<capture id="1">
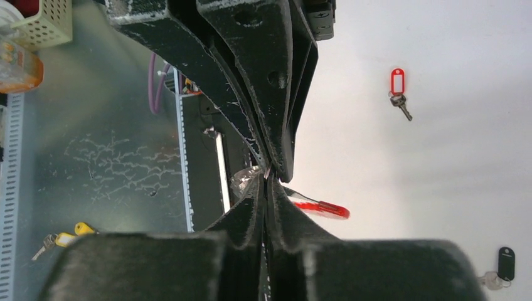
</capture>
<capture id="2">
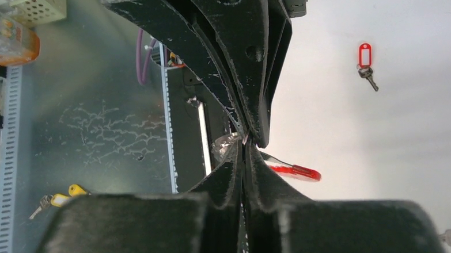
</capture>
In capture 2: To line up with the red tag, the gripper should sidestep right.
